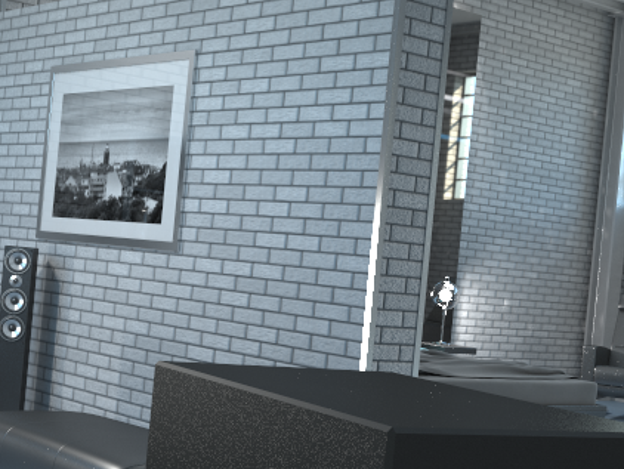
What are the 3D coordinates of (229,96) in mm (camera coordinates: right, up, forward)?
(-396, 661, 6344)

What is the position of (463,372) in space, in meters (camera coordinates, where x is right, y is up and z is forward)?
(1.07, -0.97, 9.23)

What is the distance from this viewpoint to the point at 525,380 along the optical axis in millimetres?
9250

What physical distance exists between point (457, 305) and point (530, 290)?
3.33 ft

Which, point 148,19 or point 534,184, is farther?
point 534,184

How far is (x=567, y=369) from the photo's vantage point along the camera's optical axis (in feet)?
43.6

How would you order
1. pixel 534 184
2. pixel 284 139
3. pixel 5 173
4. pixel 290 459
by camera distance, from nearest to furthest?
pixel 290 459 → pixel 284 139 → pixel 5 173 → pixel 534 184

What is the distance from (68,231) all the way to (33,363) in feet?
2.76

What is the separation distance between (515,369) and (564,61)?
4.50m

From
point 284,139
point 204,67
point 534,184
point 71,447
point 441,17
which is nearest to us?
point 71,447

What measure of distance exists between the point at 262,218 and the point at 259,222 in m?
0.03

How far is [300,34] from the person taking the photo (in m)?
5.96

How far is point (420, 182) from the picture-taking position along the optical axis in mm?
5590

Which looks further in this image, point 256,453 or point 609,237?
point 609,237

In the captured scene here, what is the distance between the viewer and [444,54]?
564 centimetres

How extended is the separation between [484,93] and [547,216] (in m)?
1.50

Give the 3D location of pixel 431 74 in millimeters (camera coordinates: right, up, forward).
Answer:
(506, 677, 5601)

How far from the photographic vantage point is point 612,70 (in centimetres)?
1334

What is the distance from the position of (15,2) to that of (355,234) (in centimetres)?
463

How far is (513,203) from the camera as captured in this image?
498 inches

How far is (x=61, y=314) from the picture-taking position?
7.43m

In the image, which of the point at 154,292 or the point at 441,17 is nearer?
the point at 441,17

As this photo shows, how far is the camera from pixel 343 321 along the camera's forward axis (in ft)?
18.3
